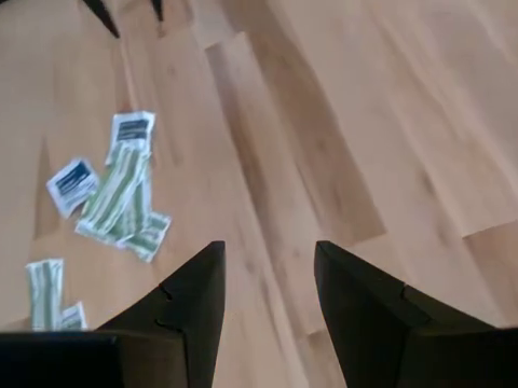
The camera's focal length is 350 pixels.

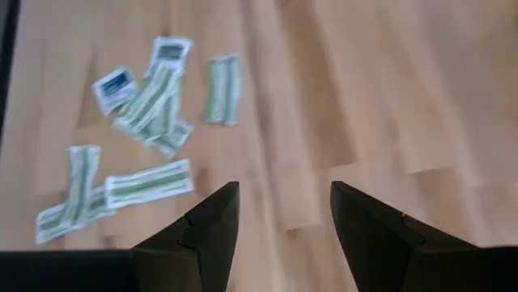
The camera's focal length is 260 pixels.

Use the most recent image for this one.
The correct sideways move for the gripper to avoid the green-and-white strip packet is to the right.
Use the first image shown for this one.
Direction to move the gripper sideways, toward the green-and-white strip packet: left.
